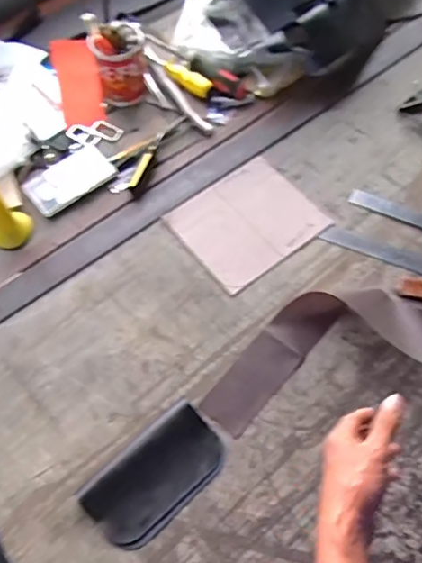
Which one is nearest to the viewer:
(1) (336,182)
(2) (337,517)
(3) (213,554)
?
(2) (337,517)

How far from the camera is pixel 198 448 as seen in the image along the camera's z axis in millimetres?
609

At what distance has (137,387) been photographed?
65.7 centimetres

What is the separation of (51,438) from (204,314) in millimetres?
248

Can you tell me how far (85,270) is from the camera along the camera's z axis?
739 mm

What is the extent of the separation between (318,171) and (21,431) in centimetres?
57.5

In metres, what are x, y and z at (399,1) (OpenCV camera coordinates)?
(0.355, -0.528, 1.009)

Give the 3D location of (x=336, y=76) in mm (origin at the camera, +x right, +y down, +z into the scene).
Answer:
(209, -343, 889)

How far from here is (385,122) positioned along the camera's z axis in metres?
0.874

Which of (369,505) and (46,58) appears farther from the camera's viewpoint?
(46,58)

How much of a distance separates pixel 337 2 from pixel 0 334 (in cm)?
76.3

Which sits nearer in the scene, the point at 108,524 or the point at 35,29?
the point at 108,524

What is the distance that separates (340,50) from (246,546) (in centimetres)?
80.8

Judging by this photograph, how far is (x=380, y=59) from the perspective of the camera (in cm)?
95.2

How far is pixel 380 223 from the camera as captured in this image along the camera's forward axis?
778mm

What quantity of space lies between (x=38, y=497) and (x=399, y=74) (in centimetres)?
85.7

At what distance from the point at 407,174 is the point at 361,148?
0.087 m

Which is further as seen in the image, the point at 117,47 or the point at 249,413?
the point at 117,47

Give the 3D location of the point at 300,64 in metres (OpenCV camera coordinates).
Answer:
(0.147, -0.358, 0.877)

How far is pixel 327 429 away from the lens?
2.051 ft

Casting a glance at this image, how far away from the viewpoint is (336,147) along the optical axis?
863 mm

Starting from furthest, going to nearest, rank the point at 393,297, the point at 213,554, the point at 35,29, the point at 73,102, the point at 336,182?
the point at 35,29 > the point at 73,102 > the point at 336,182 > the point at 393,297 > the point at 213,554

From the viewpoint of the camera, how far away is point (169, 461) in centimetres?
59.8
